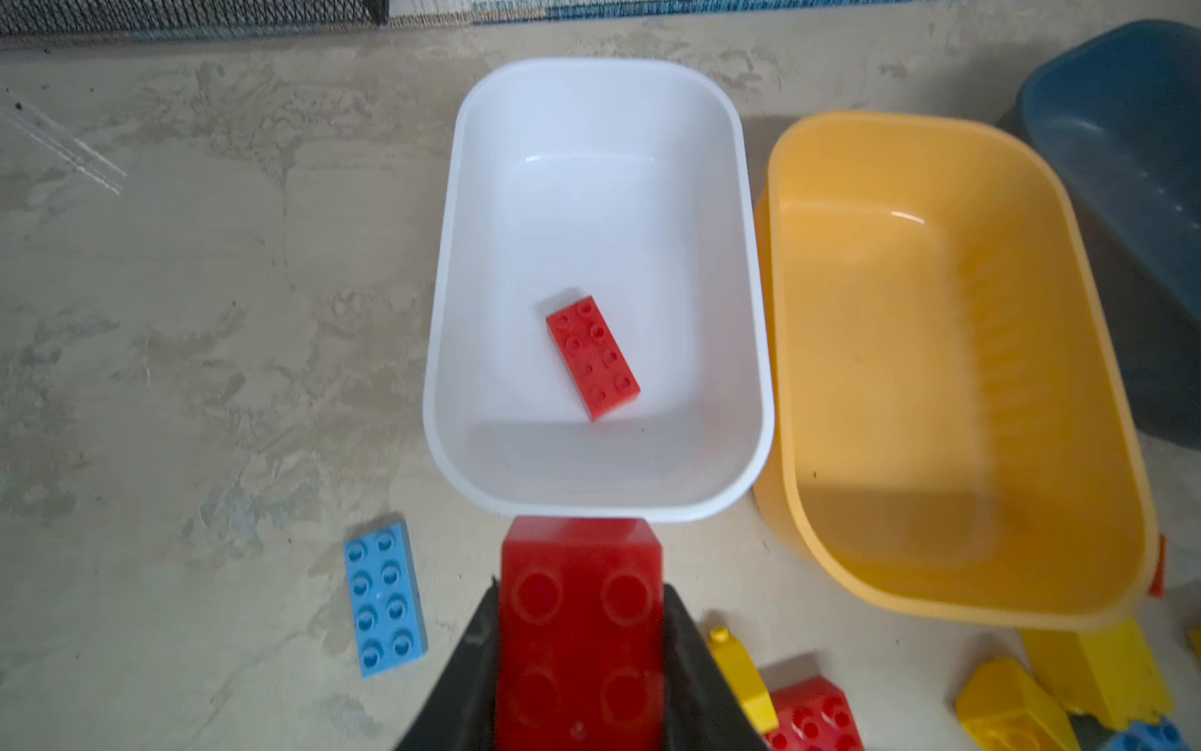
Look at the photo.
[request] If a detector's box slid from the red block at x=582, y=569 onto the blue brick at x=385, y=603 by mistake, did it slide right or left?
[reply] left
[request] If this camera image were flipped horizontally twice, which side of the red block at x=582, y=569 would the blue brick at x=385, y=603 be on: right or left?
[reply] left
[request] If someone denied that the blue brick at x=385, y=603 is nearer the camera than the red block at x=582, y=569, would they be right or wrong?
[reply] right
